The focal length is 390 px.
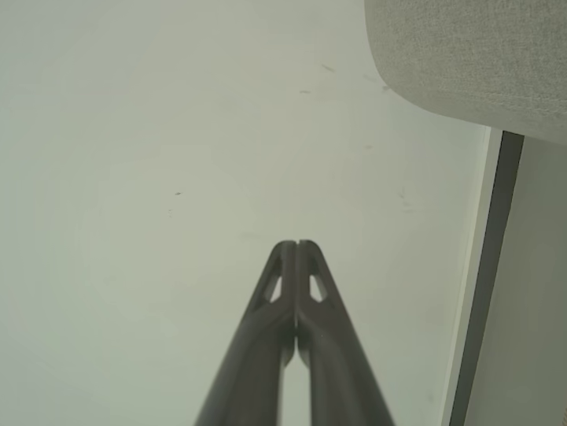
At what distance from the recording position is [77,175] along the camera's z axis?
0.601m

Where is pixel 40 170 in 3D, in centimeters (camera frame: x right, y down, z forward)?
(-36.5, -6.3, 59.4)

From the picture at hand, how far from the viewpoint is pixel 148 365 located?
72.1 cm

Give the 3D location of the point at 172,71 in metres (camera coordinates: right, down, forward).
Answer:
(-0.157, -0.199, 0.561)

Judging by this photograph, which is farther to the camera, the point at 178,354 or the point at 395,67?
the point at 178,354

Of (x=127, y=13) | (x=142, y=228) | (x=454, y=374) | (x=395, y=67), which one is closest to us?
(x=395, y=67)

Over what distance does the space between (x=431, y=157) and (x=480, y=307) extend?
0.344m

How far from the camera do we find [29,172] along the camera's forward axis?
59.4 cm

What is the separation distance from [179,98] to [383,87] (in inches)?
11.96

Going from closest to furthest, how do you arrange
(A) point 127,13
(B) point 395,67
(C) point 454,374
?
(B) point 395,67 → (A) point 127,13 → (C) point 454,374

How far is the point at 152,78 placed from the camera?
1.849 ft

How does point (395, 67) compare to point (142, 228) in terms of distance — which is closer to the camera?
point (395, 67)

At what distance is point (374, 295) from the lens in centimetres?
71.1

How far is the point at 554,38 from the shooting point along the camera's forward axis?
0.537ft

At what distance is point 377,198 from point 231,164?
250 millimetres

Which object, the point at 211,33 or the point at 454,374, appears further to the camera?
the point at 454,374

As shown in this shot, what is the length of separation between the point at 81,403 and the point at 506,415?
833 mm

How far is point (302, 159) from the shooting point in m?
0.616

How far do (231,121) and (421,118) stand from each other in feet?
0.981

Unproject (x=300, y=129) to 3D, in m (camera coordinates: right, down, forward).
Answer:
(0.024, -0.129, 0.600)

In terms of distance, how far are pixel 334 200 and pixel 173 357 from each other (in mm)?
426

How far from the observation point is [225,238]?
2.140 feet

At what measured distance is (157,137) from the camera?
59.2 cm
